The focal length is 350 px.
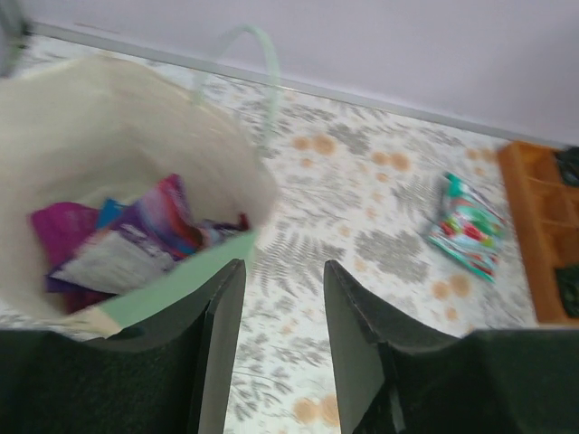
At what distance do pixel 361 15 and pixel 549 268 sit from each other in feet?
1.674

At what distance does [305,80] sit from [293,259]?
352mm

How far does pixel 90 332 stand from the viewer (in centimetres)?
22.1

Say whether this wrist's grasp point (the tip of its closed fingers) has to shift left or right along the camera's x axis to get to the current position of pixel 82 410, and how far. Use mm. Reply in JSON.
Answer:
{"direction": "left", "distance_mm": 19}

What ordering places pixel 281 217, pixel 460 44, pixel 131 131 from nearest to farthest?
pixel 131 131, pixel 281 217, pixel 460 44

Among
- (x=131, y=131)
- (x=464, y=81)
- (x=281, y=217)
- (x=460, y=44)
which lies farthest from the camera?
(x=464, y=81)

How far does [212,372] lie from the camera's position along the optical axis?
0.084m

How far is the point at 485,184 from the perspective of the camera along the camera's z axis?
67.9cm

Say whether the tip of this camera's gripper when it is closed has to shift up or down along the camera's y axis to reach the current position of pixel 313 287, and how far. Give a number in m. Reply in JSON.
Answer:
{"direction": "down", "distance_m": 0.076}

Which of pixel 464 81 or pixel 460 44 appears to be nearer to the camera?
pixel 460 44

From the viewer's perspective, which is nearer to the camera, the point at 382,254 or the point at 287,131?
the point at 382,254

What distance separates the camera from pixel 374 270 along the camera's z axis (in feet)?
1.790

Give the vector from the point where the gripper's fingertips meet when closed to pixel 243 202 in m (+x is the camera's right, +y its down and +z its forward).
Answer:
(-0.038, -0.035, 0.156)

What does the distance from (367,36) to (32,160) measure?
0.511 m

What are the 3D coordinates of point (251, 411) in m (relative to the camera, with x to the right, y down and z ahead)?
(-0.049, 0.233, 0.428)

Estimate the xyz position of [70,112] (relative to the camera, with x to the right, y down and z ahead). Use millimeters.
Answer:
(-185, -91, 290)

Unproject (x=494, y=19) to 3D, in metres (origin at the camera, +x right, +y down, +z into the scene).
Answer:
(0.314, -0.314, 0.538)

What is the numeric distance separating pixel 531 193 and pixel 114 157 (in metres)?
0.678

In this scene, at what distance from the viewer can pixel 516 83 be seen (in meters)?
0.653

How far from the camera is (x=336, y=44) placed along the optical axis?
59.3cm

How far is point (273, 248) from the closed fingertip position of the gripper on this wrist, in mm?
370

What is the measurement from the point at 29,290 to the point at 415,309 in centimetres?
48.2

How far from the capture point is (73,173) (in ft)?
1.180

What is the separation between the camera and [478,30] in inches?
21.90

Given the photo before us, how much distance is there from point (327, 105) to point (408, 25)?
18.3 cm

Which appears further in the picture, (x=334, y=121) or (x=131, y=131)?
(x=334, y=121)

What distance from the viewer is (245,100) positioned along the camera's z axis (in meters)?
0.611
